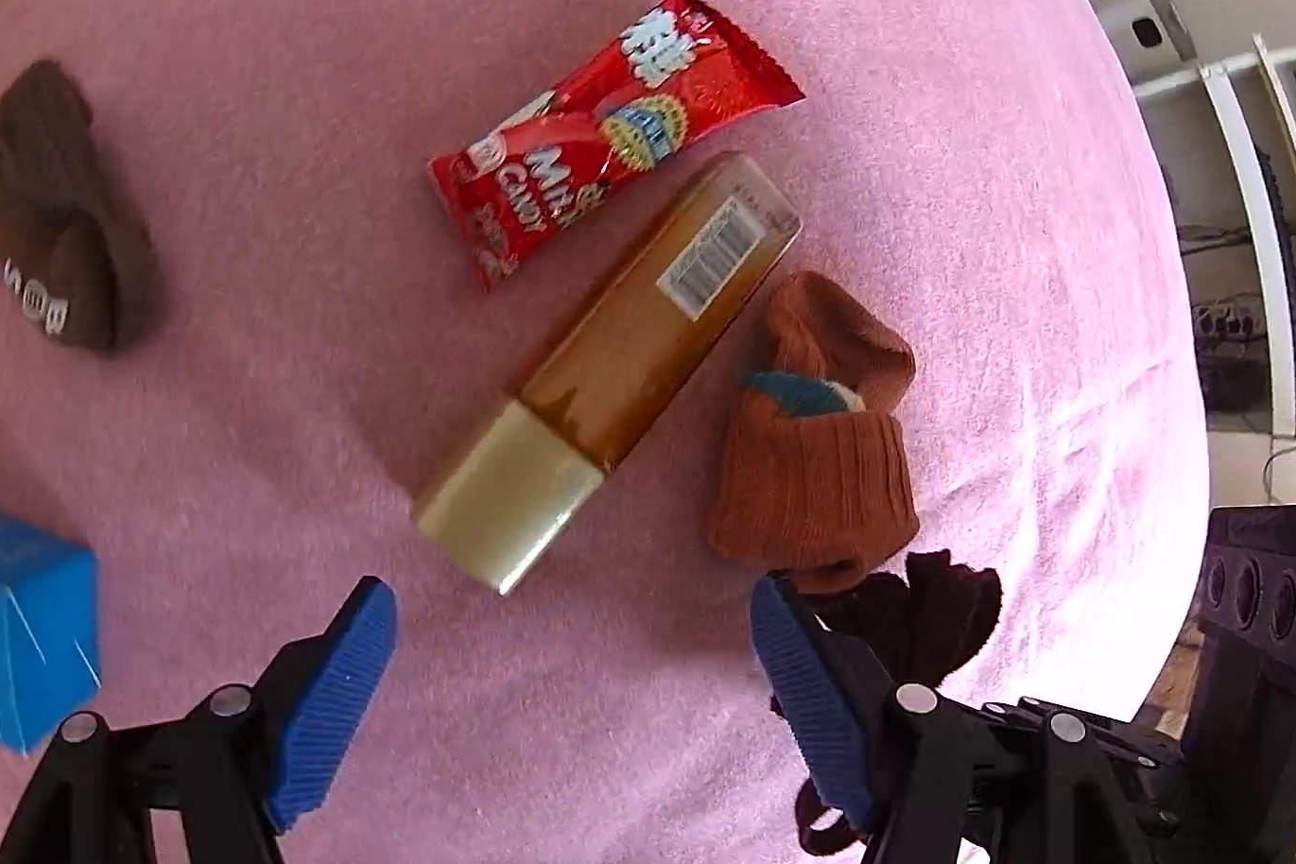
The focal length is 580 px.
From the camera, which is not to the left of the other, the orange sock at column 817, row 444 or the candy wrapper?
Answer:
the orange sock
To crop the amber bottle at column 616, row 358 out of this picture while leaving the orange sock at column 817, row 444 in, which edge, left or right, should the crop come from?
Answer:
left
